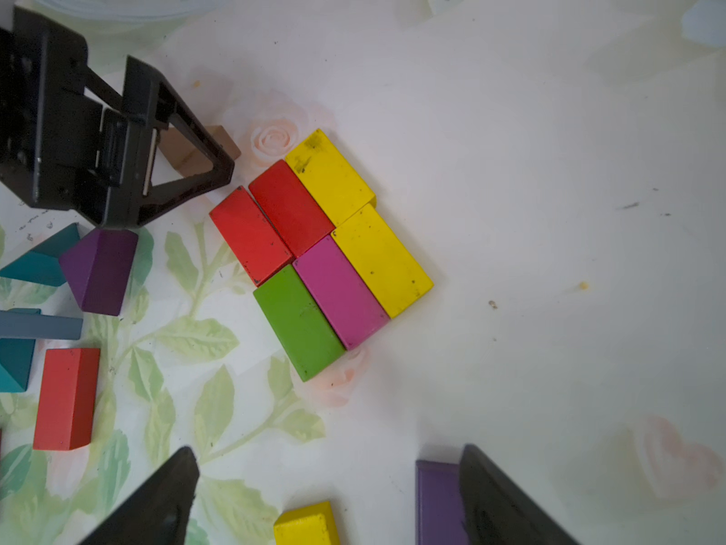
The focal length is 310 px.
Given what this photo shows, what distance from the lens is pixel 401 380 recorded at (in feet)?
0.589

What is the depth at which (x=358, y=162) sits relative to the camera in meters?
0.212

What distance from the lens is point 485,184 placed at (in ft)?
0.662

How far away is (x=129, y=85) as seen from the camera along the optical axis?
0.121 meters

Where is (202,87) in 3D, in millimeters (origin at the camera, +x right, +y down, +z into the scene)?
(-129, -137, 235)

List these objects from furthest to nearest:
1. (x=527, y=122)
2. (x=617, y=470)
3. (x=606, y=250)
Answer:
(x=527, y=122)
(x=606, y=250)
(x=617, y=470)

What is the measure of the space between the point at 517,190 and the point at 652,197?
0.225ft

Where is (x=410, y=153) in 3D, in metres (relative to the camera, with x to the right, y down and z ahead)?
(0.030, -0.072, 0.210)

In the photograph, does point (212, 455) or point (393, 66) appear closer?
point (212, 455)

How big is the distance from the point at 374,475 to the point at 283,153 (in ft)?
0.663

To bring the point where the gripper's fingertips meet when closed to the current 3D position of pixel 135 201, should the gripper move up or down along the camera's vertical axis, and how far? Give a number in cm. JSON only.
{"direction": "up", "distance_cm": 8.5}

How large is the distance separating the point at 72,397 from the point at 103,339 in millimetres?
38

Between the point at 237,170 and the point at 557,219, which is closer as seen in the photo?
the point at 557,219

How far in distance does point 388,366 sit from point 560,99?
188 mm

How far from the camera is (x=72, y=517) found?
0.172 meters

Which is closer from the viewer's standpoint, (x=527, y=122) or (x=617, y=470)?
(x=617, y=470)

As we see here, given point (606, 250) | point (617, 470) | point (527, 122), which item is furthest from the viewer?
point (527, 122)

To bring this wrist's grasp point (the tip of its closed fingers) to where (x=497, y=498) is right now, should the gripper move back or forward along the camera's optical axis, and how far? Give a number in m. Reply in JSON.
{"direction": "back", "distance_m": 0.017}

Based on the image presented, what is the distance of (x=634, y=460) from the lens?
16.6 centimetres

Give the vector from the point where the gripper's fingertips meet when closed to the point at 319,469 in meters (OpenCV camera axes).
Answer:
(-0.015, 0.053, 0.079)

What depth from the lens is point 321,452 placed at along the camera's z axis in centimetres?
17.3

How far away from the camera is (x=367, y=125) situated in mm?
217

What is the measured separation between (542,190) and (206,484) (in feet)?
0.861

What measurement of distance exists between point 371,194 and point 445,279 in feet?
0.215

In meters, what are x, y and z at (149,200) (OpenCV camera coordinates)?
(-0.105, -0.033, 0.139)

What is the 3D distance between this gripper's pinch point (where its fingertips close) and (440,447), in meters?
0.101

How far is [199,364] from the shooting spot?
188 millimetres
